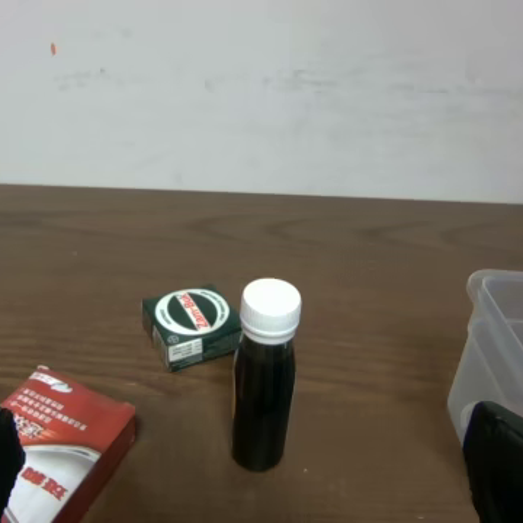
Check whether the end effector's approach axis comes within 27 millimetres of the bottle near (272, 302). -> no
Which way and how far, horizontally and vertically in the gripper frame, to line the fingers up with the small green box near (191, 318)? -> It's 30 millimetres to the left and 120 millimetres down in the gripper's frame.
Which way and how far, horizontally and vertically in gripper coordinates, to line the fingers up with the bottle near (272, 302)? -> The sideways and vertical offset from the gripper's axis to the bottle near (272, 302) is 20 millimetres to the right and 46 millimetres down.
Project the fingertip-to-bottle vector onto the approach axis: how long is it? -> Approx. 127 millimetres.
